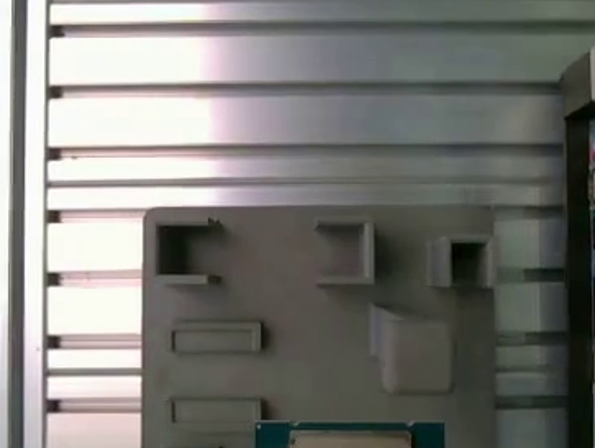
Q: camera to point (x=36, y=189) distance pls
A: That's 41.8 cm.
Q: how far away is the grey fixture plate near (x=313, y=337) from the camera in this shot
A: About 40.1 cm.
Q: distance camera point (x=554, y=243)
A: 40.9 cm or so.
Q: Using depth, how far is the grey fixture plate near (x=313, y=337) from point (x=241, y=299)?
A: The distance is about 5.0 cm.
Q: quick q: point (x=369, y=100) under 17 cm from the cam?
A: No
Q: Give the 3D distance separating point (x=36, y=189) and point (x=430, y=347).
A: Best guess: 28.0 cm.
